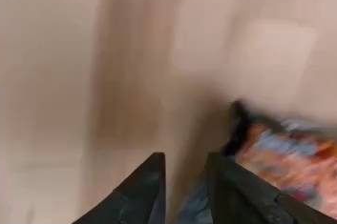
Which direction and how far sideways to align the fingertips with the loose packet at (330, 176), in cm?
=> 6.3 cm right
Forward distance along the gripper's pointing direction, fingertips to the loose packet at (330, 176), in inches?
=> roughly 0.8 in
